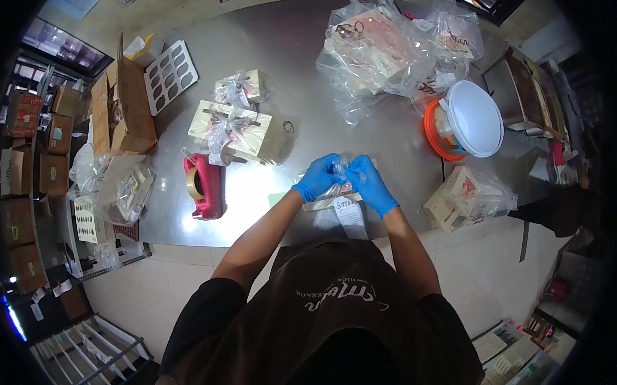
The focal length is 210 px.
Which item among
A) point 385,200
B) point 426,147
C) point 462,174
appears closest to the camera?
point 385,200

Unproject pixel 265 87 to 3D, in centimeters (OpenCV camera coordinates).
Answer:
(-13.8, -34.3, 59.6)

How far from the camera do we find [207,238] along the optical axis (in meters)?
0.64

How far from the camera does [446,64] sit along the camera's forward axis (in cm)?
46.4

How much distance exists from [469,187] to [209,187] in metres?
0.79

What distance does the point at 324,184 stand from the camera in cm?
47.0

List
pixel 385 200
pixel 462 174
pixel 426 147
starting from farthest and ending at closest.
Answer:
pixel 426 147 > pixel 462 174 > pixel 385 200

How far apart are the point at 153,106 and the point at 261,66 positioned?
19.27 inches

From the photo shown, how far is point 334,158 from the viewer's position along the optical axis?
482mm

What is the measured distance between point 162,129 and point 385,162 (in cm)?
82.0

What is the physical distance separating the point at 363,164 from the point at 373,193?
6.8 centimetres

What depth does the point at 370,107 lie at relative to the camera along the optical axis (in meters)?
0.56

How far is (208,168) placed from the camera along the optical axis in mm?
538

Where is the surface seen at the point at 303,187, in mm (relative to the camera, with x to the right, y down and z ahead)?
(-12, -11, 459)

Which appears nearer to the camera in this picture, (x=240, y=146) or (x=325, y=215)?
(x=240, y=146)

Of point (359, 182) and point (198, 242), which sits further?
point (198, 242)

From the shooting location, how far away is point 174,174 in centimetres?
62.9

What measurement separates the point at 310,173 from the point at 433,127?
44.5cm

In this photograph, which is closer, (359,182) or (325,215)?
(359,182)

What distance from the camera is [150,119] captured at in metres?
0.59

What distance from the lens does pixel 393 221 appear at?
0.41 m

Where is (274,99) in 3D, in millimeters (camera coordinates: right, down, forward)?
(-108, -303, 611)

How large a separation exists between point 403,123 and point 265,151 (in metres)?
0.45
